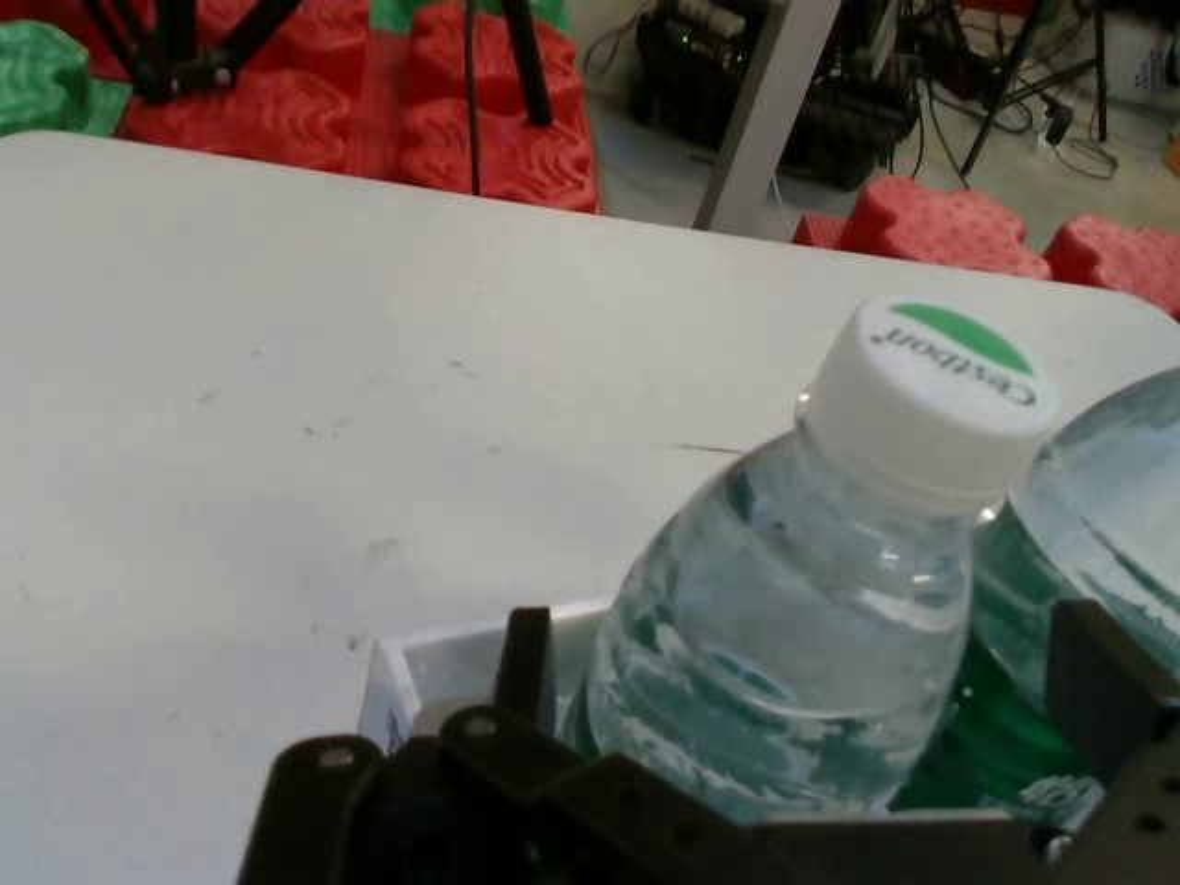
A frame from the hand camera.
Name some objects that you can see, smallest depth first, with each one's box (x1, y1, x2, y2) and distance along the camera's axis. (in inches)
clear plastic water bottle: [564, 301, 1055, 822], 6.8 in
clear plastic water bottle: [898, 369, 1180, 826], 8.9 in
white box: [358, 599, 610, 752], 9.5 in
green plastic block: [0, 20, 131, 136], 24.8 in
red plastic block: [124, 70, 352, 171], 25.9 in
red plastic block: [400, 98, 597, 212], 26.9 in
red plastic block: [837, 177, 1051, 278], 28.7 in
red plastic block: [406, 2, 581, 124], 29.7 in
red plastic block: [1045, 214, 1180, 319], 30.2 in
red plastic block: [793, 212, 846, 249], 31.2 in
black tripod: [961, 0, 1108, 175], 81.6 in

